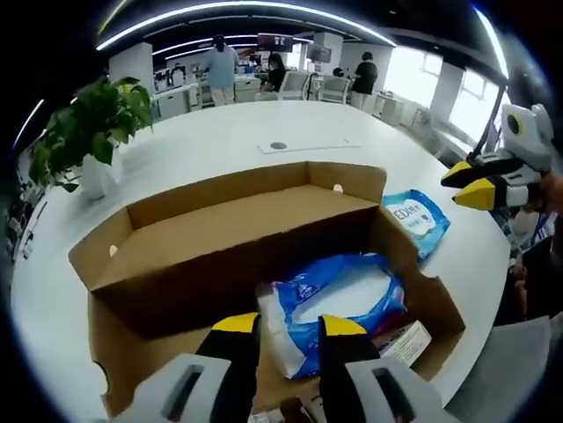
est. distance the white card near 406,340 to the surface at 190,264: 0.179 m.
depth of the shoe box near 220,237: 0.142 m.
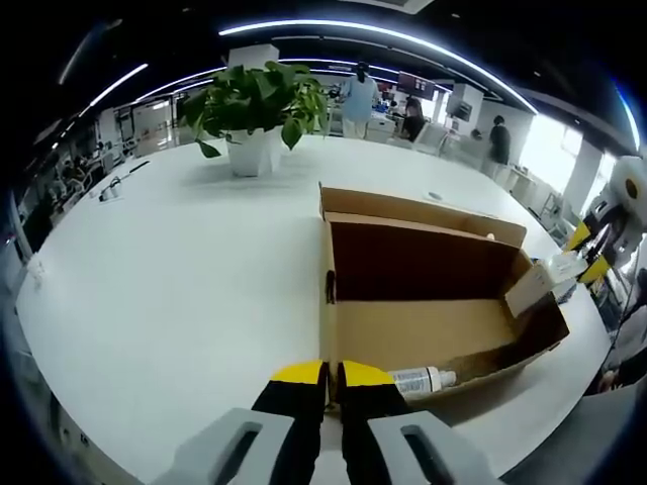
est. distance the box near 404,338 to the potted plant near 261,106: 0.461 m.
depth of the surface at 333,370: 0.100 m.
